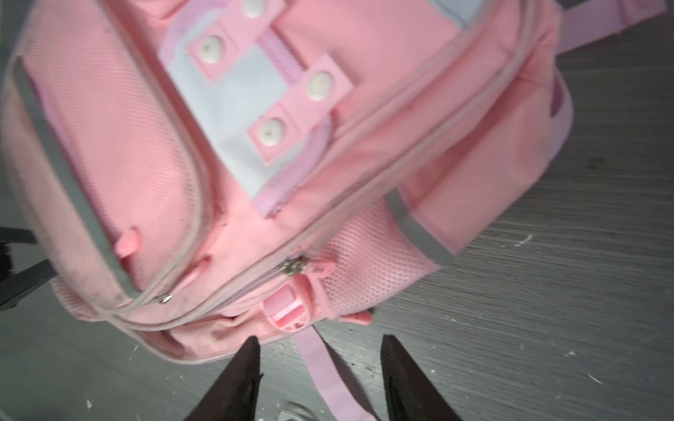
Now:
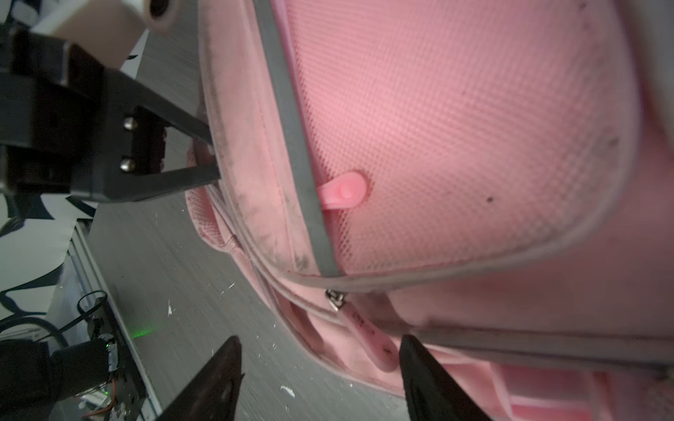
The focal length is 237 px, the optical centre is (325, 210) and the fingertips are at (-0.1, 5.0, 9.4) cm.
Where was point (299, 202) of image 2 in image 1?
[104, 260]
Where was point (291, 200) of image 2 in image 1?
[100, 261]
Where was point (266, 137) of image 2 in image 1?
[77, 226]
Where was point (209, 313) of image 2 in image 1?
[126, 383]
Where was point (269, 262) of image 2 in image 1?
[107, 306]
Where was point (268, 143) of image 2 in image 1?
[79, 230]
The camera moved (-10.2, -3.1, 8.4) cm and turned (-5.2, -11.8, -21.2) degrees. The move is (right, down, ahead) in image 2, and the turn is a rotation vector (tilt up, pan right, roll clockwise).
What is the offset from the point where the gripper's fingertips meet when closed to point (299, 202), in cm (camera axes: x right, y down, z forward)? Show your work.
In image 1: (104, 260)
Lens distortion: small
Without the rotation = (104, 260) rotated by (5.2, 11.8, 21.2) degrees = (182, 170)
Parallax in x = 182 - 299 = -117 px
Pixels from centre = 182 - 325 = -143 px
Depth = (focal length × move right - pixels from centre × move ahead) / parallax = (237 × (-10.2) - (-143) × 8.4) / (-117) = (-2417.4 - (-1201.2)) / (-117) = -1216.2 / (-117) = 10.4 cm
Right of the camera = (x - centre x) × depth / focal length = (299 - 325) × 10.4 / 237 = -1.1 cm
Down from the camera = (y - centre y) × depth / focal length = (202 - 210) × 10.4 / 237 = -0.4 cm
From the fingertips = (right, down, depth) - fingertips = (-1.1, -0.4, 10.4) - (-0.1, 5.0, 9.4) = (-1.0, -5.4, 1.0) cm
Between the fingers? no
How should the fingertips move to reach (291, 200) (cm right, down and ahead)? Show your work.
In image 1: (100, 261)
Lens distortion: small
Without the rotation = (100, 261) rotated by (5.2, 11.8, 21.2) degrees = (179, 170)
Parallax in x = 179 - 291 = -112 px
Pixels from centre = 179 - 325 = -146 px
Depth = (focal length × move right - pixels from centre × move ahead) / parallax = (237 × (-10.2) - (-146) × 8.4) / (-112) = (-2417.4 - (-1226.4)) / (-112) = -1191 / (-112) = 10.6 cm
Right of the camera = (x - centre x) × depth / focal length = (291 - 325) × 10.6 / 237 = -1.5 cm
Down from the camera = (y - centre y) × depth / focal length = (200 - 210) × 10.6 / 237 = -0.4 cm
From the fingertips = (right, down, depth) - fingertips = (-1.5, -0.4, 10.6) - (-0.1, 5.0, 9.4) = (-1.4, -5.4, 1.2) cm
Between the fingers? no
